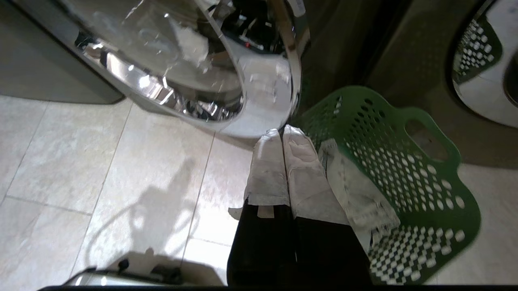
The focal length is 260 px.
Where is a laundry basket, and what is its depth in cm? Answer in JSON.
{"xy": [353, 117], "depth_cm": 68.3}
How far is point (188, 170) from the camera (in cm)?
87.2
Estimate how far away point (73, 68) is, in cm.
78.7
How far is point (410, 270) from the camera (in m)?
0.506
